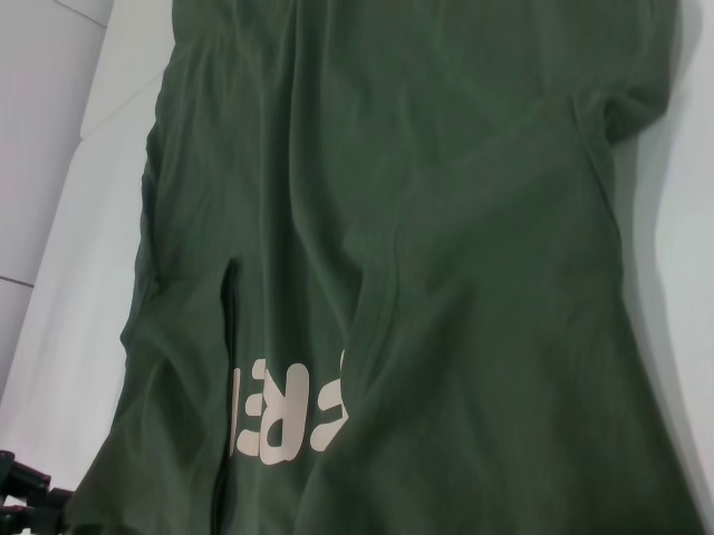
which of the surface at (424, 434) and the surface at (422, 148) does the camera see from farther away -> The surface at (422, 148), I'd say.
How far back from the lens is the shirt at (446, 223), in cm? A rough figure will do. -> The shirt at (446, 223) sits about 30 cm away.
What's the range from the camera to the surface at (336, 210), in cm? A rough figure will do. -> The surface at (336, 210) sits about 37 cm away.
Is the surface at (584, 517) nearer the camera than the surface at (455, 308), or is it the reverse? -> That's the surface at (584, 517).
How much distance separates the camera from the surface at (690, 42), in cm? A rough figure will do. -> About 24 cm from the camera.
What's the depth to the surface at (150, 204), in cm? A rough figure will do. -> About 58 cm from the camera.
